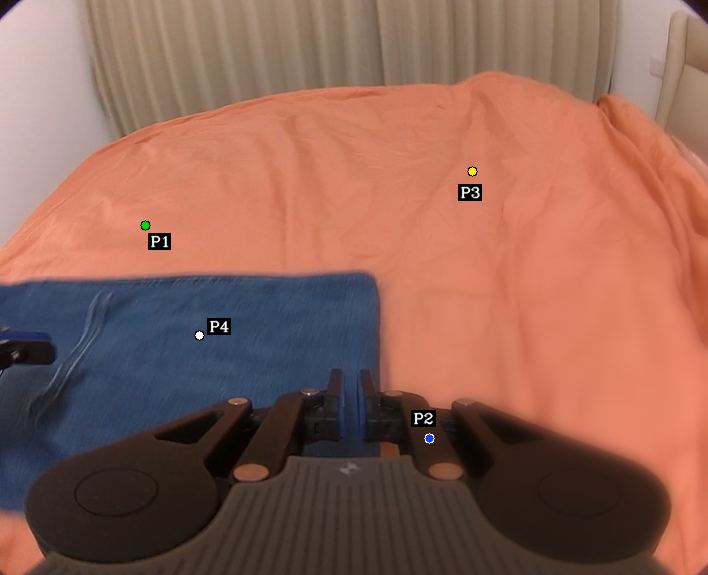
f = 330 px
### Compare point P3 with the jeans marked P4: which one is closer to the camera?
The jeans marked P4.

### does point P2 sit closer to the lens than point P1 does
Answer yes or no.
Yes.

